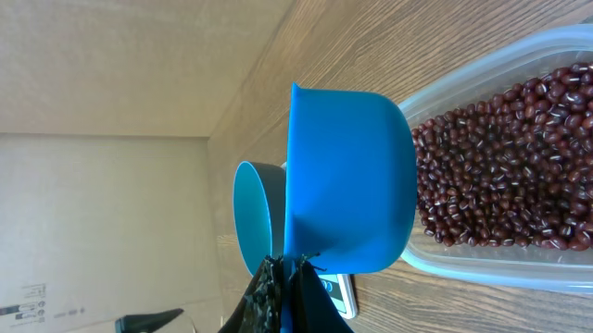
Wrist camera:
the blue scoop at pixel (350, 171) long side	3 in.
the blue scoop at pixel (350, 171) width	2 in.
